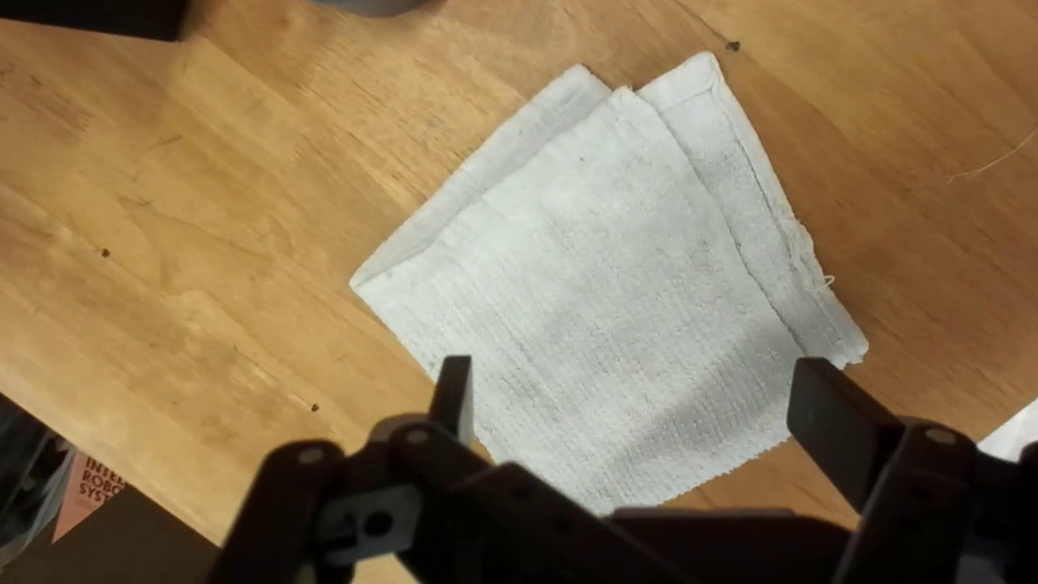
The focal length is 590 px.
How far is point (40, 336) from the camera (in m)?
0.403
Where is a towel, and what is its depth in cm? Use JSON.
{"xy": [603, 264], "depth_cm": 29.3}
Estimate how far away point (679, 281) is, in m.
0.291
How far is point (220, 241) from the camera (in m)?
0.355
